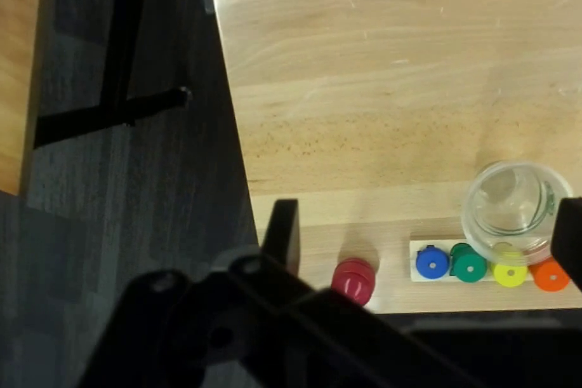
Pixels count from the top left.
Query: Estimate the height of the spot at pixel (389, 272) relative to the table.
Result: about 0.000 m
